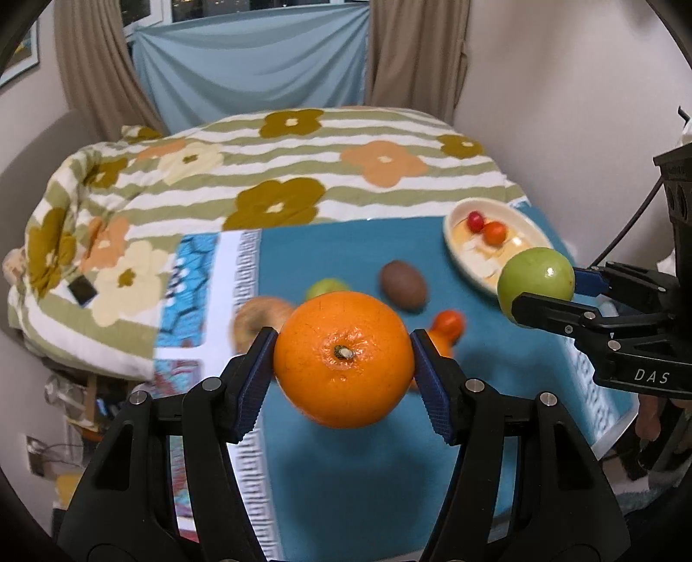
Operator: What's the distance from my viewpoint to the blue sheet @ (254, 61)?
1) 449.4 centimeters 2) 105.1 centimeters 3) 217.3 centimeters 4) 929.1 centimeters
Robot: 2)
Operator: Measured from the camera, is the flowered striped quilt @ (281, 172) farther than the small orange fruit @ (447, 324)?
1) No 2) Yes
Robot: 2)
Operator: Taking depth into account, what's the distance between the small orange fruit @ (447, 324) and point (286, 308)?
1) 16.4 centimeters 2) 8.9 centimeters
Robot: 1)
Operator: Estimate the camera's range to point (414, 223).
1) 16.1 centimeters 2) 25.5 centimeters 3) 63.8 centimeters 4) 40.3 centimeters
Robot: 4)
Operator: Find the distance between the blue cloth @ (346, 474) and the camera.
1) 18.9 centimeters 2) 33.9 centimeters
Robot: 1)
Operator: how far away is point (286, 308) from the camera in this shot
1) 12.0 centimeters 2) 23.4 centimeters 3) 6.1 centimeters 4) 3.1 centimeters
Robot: 2)
